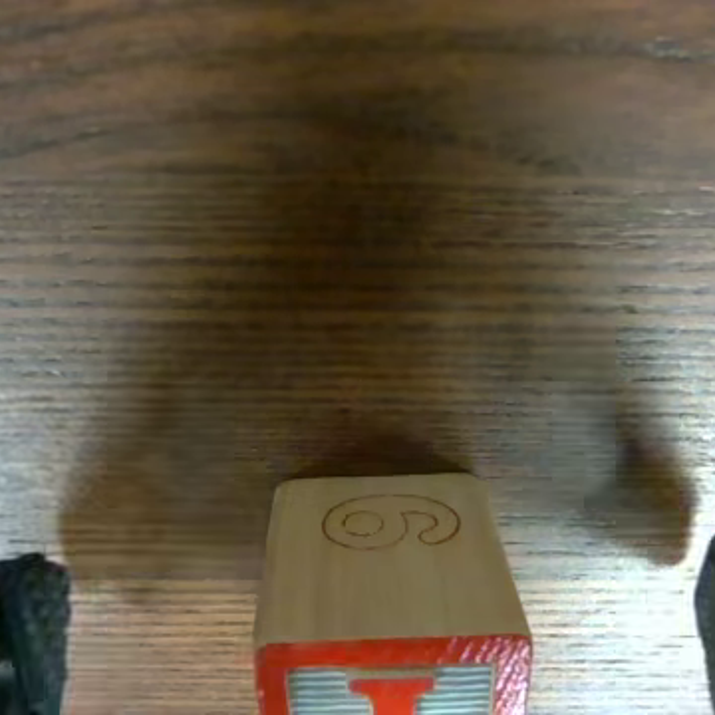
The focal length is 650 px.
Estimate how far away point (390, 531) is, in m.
0.083
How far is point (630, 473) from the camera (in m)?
0.095
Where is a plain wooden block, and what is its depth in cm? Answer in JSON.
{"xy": [390, 616], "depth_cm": 7.0}
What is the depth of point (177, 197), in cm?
7.8
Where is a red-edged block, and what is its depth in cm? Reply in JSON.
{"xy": [390, 668], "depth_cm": 6.9}
